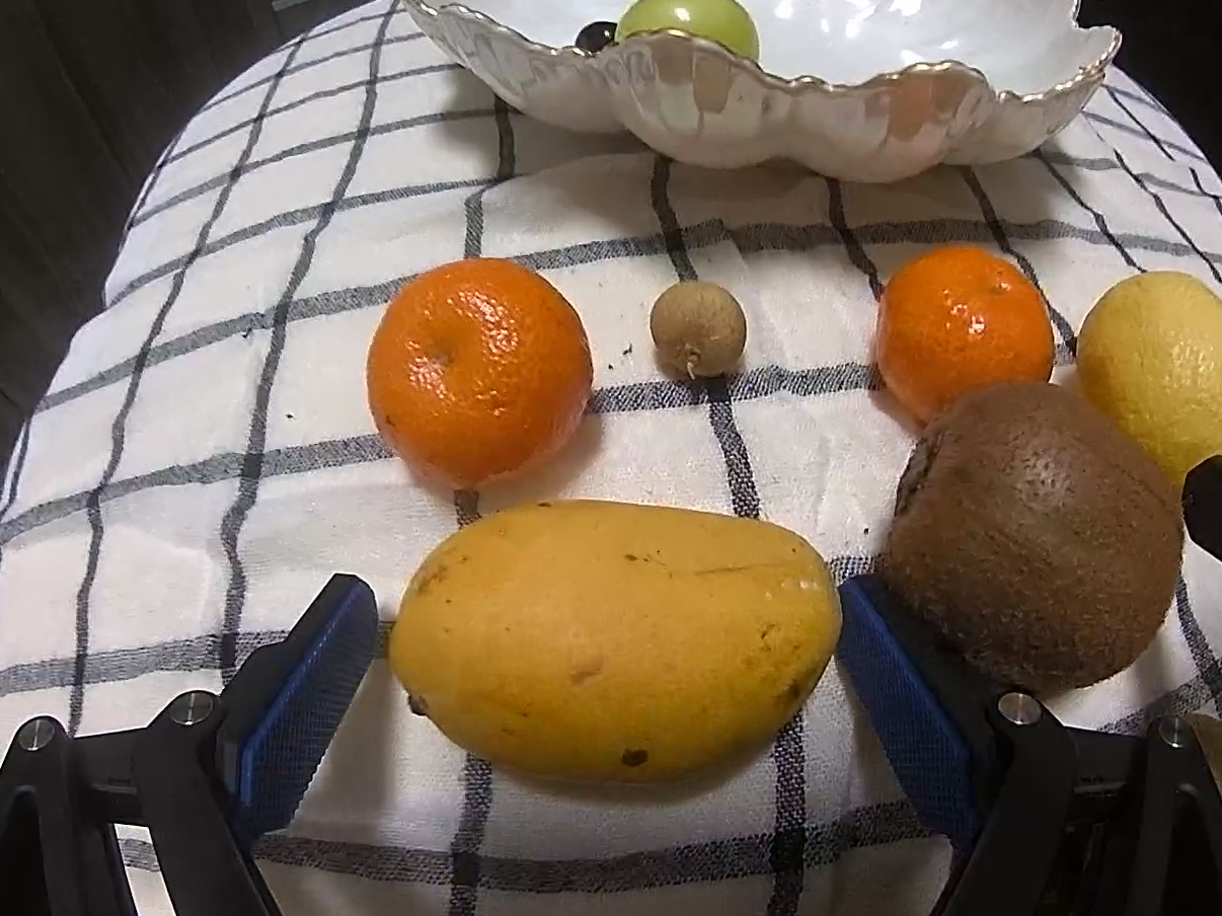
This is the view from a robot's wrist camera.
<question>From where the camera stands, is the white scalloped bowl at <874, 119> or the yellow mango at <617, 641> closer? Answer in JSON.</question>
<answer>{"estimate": "yellow mango"}</answer>
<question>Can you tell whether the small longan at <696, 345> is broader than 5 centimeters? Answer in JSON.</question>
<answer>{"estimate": false}</answer>
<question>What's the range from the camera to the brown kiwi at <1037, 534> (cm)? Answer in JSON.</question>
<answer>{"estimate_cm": 7.5}</answer>
